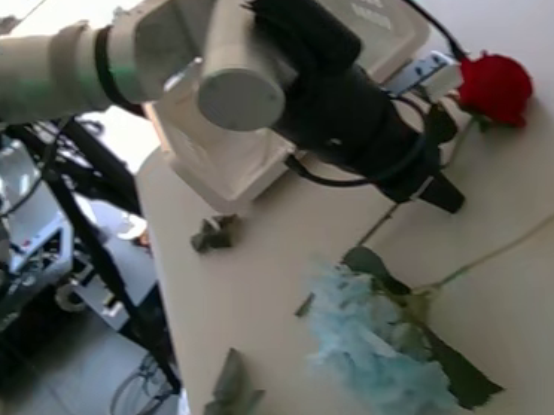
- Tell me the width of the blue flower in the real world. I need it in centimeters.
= 7.0
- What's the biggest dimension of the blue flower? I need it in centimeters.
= 13.5
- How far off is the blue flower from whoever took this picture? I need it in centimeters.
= 43.4
